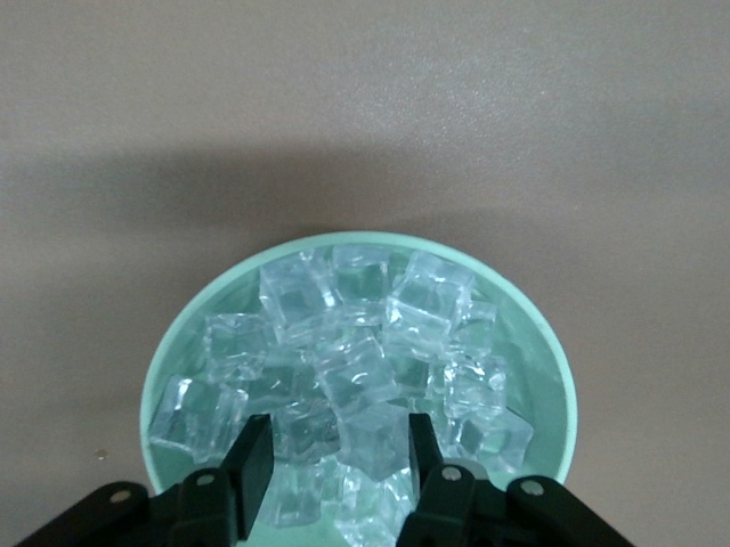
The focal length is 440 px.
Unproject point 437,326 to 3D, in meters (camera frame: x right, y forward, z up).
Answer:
(0.022, 0.140, -0.016)

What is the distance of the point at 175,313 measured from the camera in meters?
0.181

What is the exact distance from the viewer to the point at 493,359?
0.476 feet

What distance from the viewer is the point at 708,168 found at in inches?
6.57

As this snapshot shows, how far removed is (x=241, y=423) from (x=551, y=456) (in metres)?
0.101

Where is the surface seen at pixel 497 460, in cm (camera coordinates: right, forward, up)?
(4.4, 14.8, -6.3)

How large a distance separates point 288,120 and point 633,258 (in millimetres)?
145

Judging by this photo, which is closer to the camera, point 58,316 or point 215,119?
point 215,119

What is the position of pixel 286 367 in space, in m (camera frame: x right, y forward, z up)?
(-0.027, 0.149, -0.031)

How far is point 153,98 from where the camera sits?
15.7 cm

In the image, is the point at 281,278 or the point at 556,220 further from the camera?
the point at 556,220

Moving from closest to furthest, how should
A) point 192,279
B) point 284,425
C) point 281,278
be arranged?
point 281,278 < point 284,425 < point 192,279

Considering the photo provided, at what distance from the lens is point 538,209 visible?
0.170 meters

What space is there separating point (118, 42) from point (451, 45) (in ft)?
0.381

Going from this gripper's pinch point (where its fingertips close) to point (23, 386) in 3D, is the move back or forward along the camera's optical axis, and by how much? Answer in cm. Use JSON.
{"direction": "forward", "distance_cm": 2.5}

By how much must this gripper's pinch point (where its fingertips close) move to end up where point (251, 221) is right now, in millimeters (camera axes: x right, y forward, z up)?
(-34, 6, 80)

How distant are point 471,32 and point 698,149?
0.097 metres

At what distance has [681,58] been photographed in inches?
6.14

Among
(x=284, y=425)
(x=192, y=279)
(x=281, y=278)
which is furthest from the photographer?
(x=192, y=279)

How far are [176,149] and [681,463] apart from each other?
25.9 centimetres

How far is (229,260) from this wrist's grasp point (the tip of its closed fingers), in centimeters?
8.0

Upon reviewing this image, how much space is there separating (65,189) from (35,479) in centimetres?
13.8

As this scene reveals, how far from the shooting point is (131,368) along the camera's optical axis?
0.614 ft

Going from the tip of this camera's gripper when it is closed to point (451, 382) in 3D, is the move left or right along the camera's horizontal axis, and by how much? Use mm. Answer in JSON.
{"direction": "right", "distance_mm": 39}

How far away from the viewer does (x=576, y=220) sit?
6.76 inches

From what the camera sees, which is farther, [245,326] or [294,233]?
[294,233]

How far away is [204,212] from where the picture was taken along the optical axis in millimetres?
169
